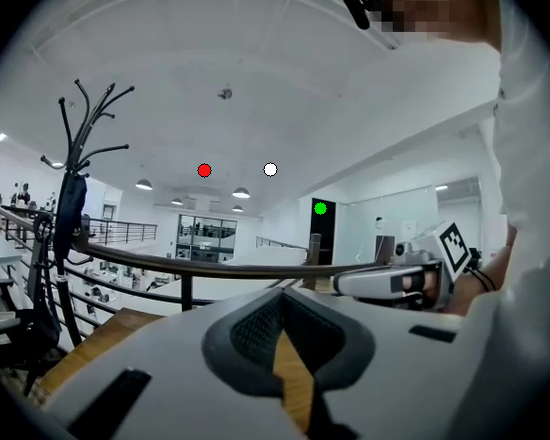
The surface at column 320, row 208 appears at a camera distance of 13.3 feet.
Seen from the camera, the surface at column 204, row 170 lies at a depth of 15.6 feet.
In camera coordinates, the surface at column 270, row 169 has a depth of 15.1 feet.
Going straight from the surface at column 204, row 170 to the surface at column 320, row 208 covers 13.9 feet.
